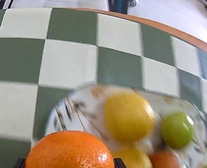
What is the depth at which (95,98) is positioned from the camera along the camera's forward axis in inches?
8.21

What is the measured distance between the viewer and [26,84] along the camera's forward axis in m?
0.20

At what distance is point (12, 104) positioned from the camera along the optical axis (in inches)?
7.45

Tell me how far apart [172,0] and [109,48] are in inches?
75.06

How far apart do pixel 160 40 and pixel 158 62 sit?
0.05 meters

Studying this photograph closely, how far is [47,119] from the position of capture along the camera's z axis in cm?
19.8

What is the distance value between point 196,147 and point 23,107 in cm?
29.5

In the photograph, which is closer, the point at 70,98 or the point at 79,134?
the point at 79,134

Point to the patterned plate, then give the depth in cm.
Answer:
(67, 107), 18.9 cm

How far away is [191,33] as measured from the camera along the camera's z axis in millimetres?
1565

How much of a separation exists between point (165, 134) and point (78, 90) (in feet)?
0.44

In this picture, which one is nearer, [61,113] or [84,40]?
[61,113]

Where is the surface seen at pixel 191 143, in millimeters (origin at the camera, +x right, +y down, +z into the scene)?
(166, 95, 249)

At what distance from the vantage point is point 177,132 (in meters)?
0.20

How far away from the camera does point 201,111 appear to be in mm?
293

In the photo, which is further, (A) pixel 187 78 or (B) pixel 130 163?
(A) pixel 187 78

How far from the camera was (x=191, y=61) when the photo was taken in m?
0.32

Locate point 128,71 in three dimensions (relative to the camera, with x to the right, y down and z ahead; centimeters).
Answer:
(4.0, -2.0, 25.6)
